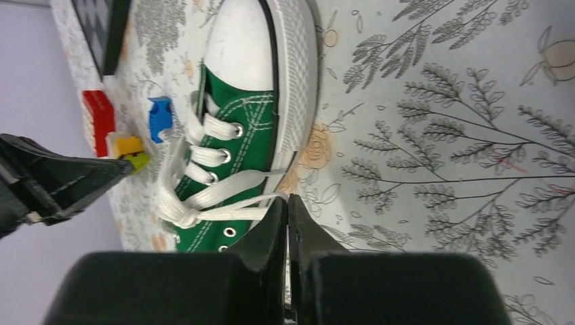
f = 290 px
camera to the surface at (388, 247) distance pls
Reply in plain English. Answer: Maybe 0.164 m.
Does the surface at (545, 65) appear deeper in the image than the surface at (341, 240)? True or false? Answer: false
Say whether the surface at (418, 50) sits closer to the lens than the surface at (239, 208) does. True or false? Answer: true
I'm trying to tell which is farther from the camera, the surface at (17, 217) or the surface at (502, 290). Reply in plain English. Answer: The surface at (17, 217) lies farther out.
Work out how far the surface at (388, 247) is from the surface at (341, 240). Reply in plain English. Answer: Around 0.033 m, point to point.
